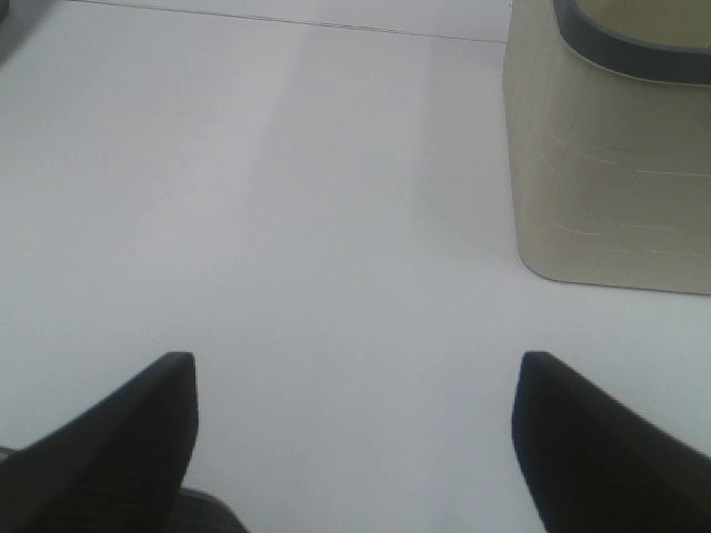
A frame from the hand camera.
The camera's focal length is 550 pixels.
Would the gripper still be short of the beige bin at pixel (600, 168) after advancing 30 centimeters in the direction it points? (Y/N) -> N
